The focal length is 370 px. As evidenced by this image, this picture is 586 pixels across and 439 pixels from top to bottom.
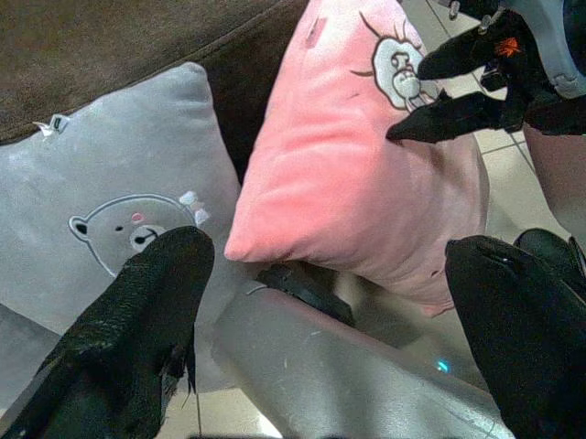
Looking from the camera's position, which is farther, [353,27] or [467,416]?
[353,27]

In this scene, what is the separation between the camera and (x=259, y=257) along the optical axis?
0.956 feet

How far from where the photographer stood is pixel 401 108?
30.7cm

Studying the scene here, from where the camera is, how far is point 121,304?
63 mm

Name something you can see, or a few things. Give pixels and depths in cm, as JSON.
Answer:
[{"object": "grey bear pillow", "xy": [119, 209], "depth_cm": 25.5}]

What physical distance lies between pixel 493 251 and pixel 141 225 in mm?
232

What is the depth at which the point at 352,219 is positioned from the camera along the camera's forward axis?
0.991ft

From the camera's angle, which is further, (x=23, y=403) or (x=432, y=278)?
(x=432, y=278)

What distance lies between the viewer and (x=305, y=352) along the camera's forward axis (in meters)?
0.177

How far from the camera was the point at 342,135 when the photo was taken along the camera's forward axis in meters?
0.293

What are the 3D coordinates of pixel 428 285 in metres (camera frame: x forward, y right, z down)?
(0.431, 0.152, 0.071)

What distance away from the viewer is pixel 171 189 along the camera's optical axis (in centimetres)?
25.9

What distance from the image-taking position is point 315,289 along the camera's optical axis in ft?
0.863

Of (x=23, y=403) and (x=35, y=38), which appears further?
(x=35, y=38)

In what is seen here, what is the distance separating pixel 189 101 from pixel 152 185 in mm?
64

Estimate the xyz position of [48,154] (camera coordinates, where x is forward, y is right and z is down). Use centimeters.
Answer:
(24.9, -16.9, -4.9)

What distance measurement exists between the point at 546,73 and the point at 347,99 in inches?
5.54

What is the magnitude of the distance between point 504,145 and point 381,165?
459mm
